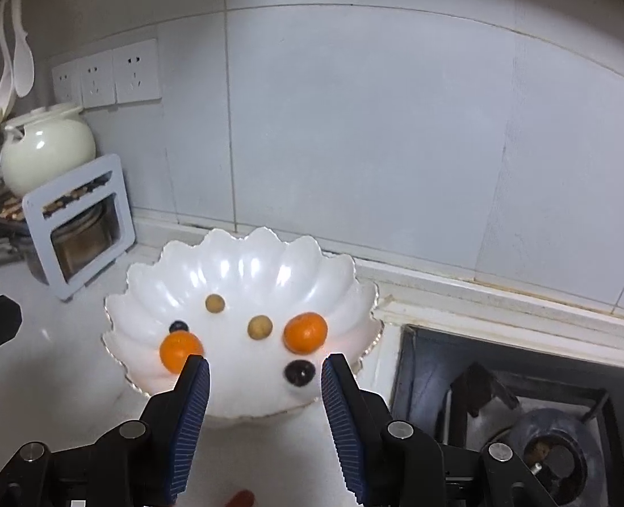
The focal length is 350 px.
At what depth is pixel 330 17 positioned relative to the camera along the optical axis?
32.3 centimetres

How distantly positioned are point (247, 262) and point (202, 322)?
10.0 cm

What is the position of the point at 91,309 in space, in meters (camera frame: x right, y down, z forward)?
(-0.296, 0.075, 0.401)

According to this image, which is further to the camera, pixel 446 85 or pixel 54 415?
pixel 446 85

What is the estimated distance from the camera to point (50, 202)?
34.5 centimetres

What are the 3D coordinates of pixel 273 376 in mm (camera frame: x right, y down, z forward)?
(-36, 123, 334)

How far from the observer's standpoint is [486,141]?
345 mm

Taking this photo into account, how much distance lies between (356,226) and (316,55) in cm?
21.6

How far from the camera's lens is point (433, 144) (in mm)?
367

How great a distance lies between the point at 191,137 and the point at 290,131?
0.145 metres

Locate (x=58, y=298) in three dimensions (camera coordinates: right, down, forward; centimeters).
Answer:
(-36.9, 6.4, 41.3)

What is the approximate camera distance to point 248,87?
391mm

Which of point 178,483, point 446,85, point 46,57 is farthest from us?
point 46,57

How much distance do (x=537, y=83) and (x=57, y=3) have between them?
0.718 m

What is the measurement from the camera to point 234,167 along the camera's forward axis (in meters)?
0.453

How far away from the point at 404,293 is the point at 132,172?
0.454 m

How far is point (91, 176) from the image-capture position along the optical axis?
411 millimetres

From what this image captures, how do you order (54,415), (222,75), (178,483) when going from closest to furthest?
(178,483) < (54,415) < (222,75)

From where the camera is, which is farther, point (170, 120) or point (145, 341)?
point (170, 120)

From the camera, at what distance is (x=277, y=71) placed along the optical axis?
373 mm

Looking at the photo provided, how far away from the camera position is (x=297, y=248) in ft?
1.481

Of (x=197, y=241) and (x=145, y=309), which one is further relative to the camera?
(x=197, y=241)

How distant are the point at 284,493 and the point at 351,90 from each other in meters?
0.402
